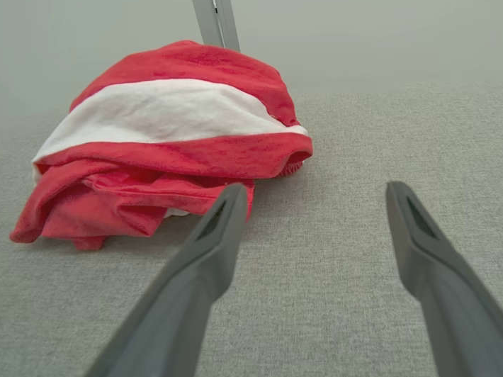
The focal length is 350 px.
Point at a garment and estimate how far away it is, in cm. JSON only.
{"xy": [178, 128], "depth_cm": 20.7}
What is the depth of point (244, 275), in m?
0.208
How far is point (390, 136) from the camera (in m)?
0.315
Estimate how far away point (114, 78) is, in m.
0.216
